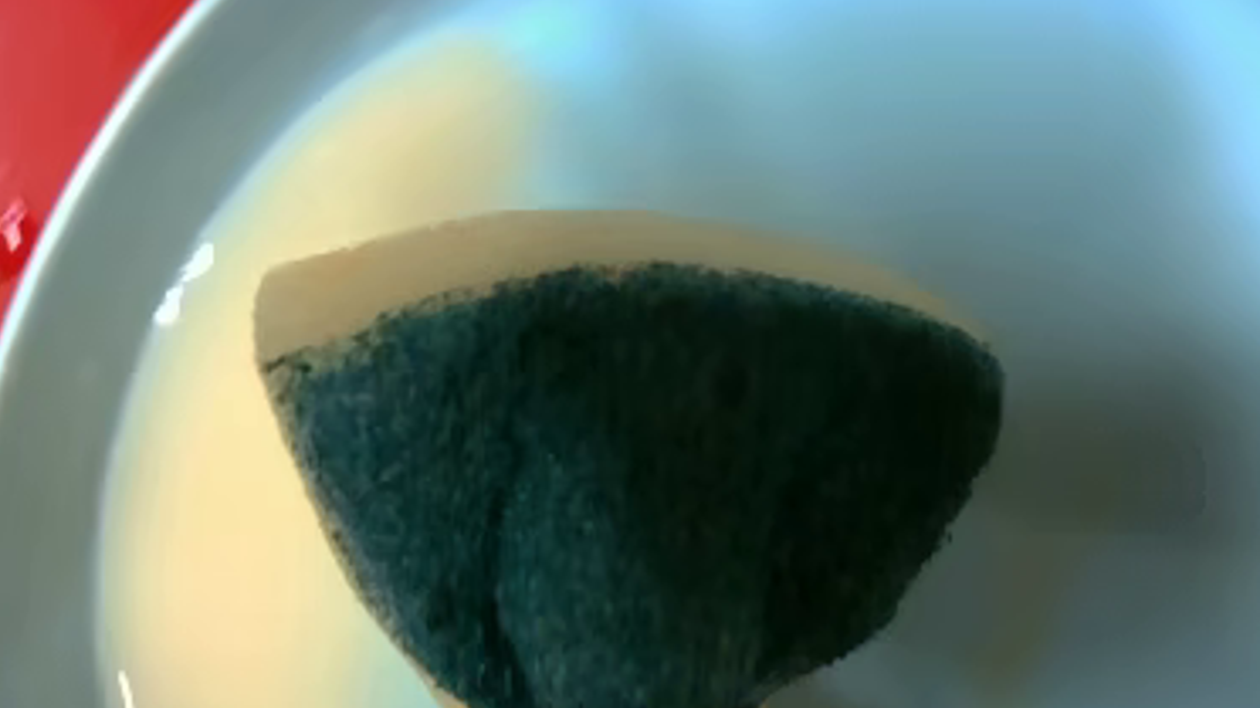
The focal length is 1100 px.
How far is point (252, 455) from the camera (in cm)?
11.4
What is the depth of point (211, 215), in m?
0.106
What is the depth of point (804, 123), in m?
0.113
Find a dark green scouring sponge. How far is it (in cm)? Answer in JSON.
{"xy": [641, 455], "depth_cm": 7.4}
